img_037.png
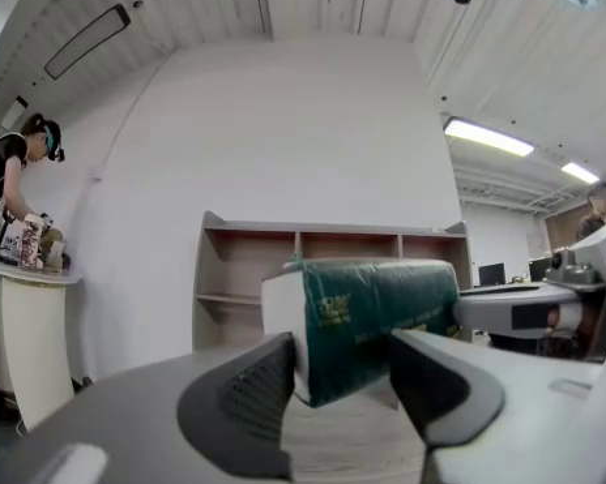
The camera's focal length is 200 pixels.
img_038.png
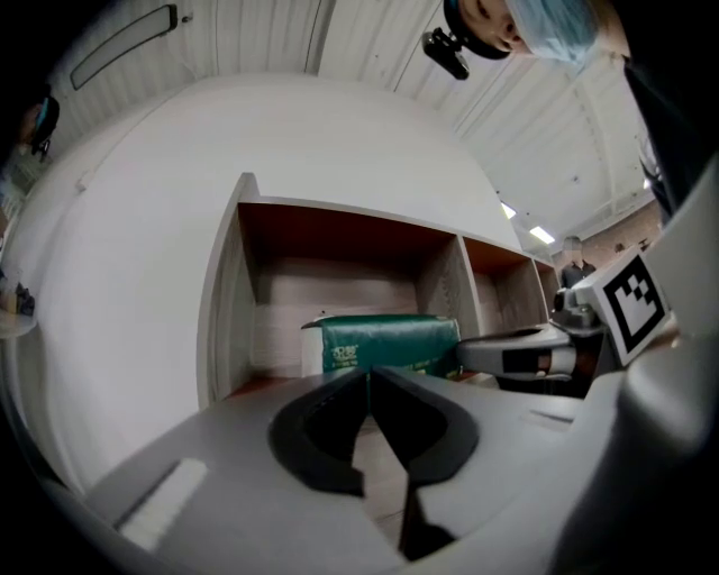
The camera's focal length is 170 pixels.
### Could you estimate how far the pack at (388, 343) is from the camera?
0.143 m

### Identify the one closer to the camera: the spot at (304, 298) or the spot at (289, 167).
the spot at (304, 298)

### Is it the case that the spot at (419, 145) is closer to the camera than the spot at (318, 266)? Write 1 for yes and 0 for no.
0

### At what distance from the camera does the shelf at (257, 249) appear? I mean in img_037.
0.721 m

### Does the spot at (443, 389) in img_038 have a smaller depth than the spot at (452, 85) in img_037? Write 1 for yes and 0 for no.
1

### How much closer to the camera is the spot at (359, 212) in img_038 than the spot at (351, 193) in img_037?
0.543 m

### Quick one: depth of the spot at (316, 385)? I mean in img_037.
0.081 m

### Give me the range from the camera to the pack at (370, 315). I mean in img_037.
0.093 m

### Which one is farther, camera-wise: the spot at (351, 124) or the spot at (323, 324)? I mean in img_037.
the spot at (351, 124)

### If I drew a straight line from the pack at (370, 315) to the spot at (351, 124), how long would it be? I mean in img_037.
0.950 m

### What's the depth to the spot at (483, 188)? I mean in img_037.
2.798 m

